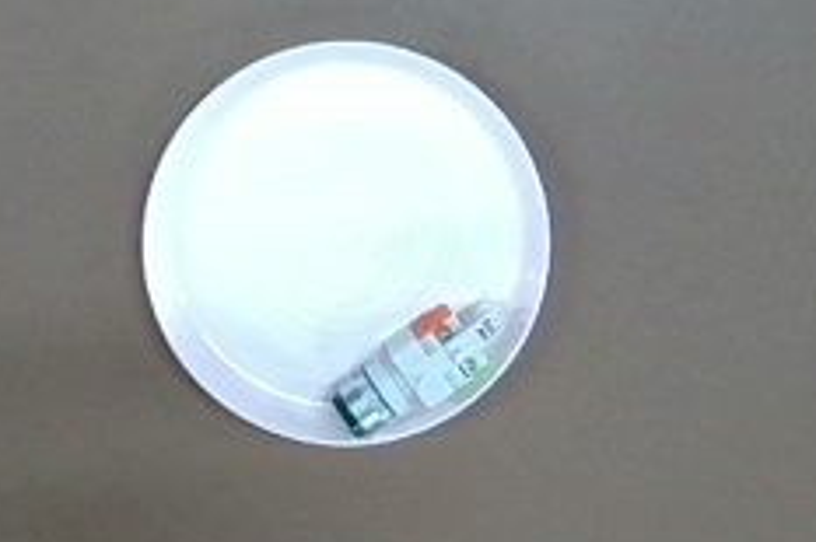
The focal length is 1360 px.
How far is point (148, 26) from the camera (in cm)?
62.9
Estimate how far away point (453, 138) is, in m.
0.626
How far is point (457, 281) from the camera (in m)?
0.631
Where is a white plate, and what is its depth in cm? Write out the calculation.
Position in the image: (348, 187)
Edges: (145, 244), (548, 244)
Size in the image = 548 − 145 = 403 px
Actual size ≈ 18.4 cm
Depth = focal length × actual size / size in the image = 1360 × 18.4 / 403 = 62.1 cm
